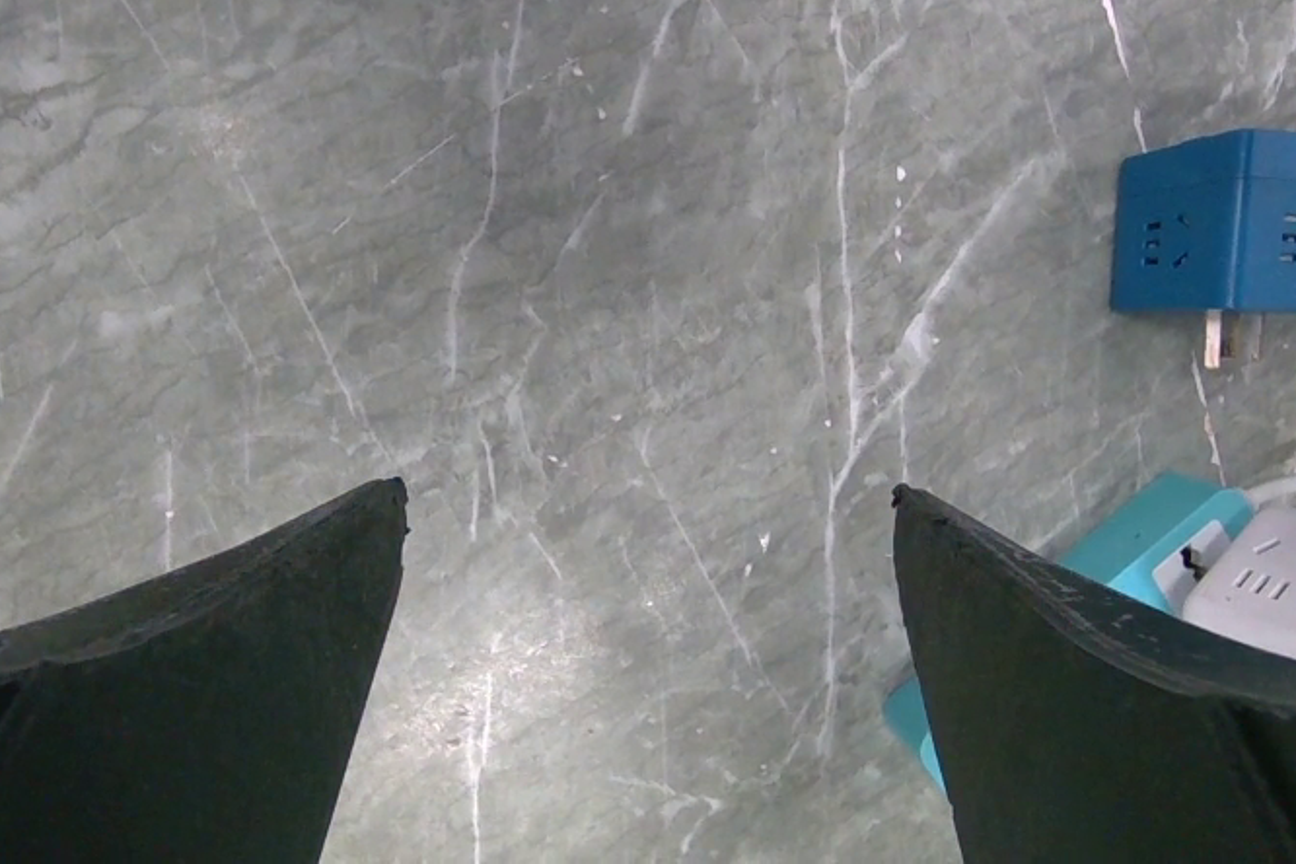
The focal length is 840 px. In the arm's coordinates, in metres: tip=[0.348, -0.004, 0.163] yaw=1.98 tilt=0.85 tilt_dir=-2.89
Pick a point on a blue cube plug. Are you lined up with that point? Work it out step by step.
Blue cube plug: pixel (1248, 203)
Where the gripper would land, going straight down: (589, 427)
Gap right in the image: about 0.208 m
Gap up in the image: about 0.079 m
Image right, in the arm's axes = (cos(yaw), sin(yaw)) = (cos(1.98), sin(1.98)) = (-0.398, 0.917)
Image up, in the arm's axes = (-sin(yaw), cos(yaw)) = (-0.917, -0.398)
Move = gap right * image right + gap up * image up = 0.208 * (-0.398, 0.917) + 0.079 * (-0.917, -0.398) = (-0.155, 0.159) m
Goal = tip + move = (0.348, -0.004) + (-0.155, 0.159) = (0.193, 0.155) m
Length of the move = sqrt((-0.155)^2 + 0.159^2) = 0.222 m
Lined up (within 0.02 m)? 0.222 >= 0.02, so no
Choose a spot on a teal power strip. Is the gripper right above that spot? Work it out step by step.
Teal power strip: pixel (1178, 508)
Where the gripper would land, going straight down: (589, 427)
Gap right in the image: about 0.223 m
Gap up in the image: about -0.029 m
Image right, in the arm's axes = (cos(yaw), sin(yaw)) = (cos(1.98), sin(1.98)) = (-0.398, 0.917)
Image up, in the arm's axes = (-sin(yaw), cos(yaw)) = (-0.917, -0.398)
Move = gap right * image right + gap up * image up = 0.223 * (-0.398, 0.917) + (-0.029) * (-0.917, -0.398) = (-0.062, 0.216) m
Goal = tip + move = (0.348, -0.004) + (-0.062, 0.216) = (0.286, 0.212) m
Length of the move = sqrt((-0.062)^2 + 0.216^2) = 0.225 m
Lined up (within 0.02 m)? 0.225 >= 0.02, so no
